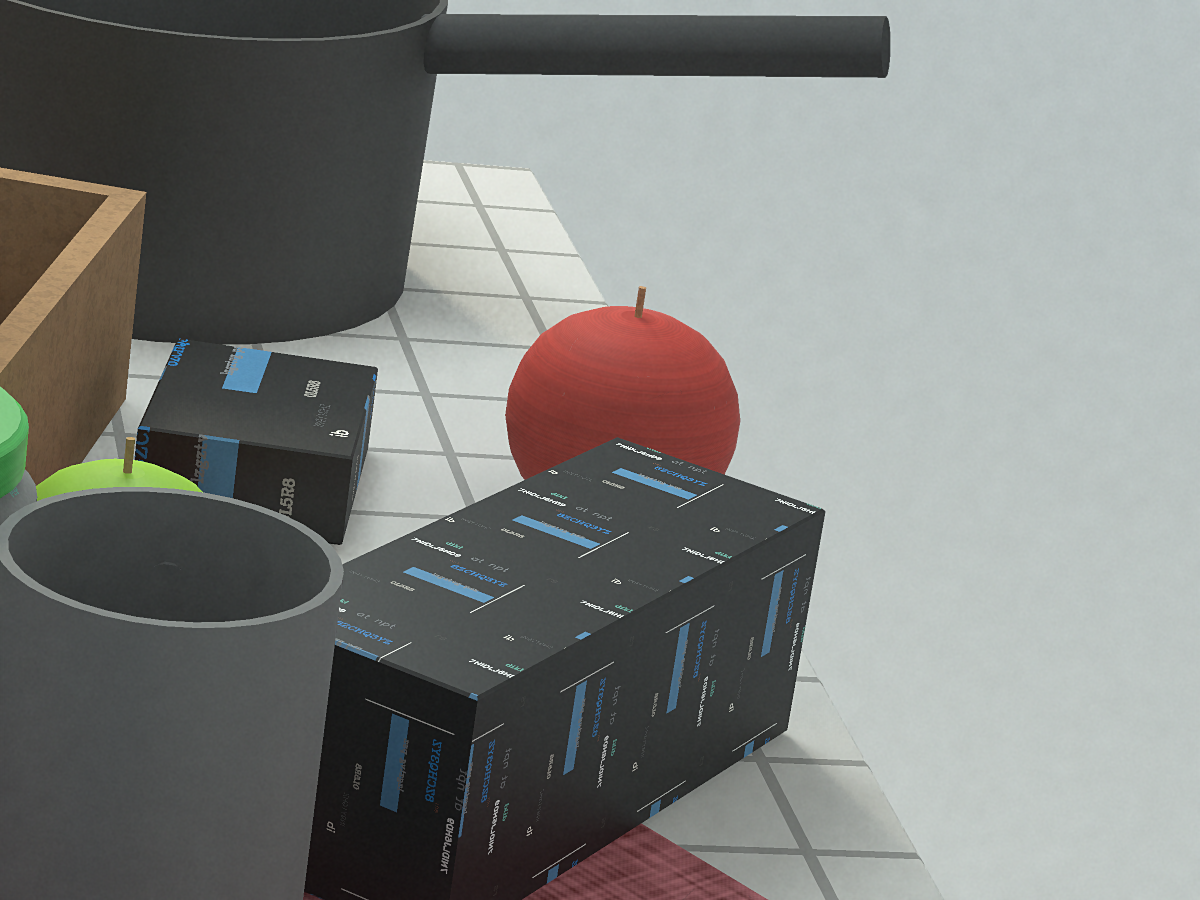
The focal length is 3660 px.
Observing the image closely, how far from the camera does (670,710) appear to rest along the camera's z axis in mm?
1003

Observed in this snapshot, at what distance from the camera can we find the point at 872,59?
130.5cm

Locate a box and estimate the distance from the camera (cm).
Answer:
[263, 429], 116.5 cm

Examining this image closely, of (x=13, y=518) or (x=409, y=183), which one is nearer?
(x=13, y=518)

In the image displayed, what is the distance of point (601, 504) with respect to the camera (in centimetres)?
103.3

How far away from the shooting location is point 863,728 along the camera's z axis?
2603 mm

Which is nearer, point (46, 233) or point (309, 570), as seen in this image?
point (309, 570)

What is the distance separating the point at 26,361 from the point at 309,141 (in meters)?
0.243

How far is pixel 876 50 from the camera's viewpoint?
51.33 inches

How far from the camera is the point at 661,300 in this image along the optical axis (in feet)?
11.270

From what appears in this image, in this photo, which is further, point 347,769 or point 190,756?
point 347,769

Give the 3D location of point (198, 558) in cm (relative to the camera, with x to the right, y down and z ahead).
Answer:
(-9.8, 2.6, 89.0)

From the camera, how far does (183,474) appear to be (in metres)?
1.158

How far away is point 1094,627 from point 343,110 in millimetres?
1621

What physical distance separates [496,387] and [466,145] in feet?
8.266

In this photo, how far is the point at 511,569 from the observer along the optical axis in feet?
3.216

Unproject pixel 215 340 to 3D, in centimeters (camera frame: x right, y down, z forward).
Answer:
(-13.9, -4.0, 132.1)

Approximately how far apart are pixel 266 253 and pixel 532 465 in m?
0.177
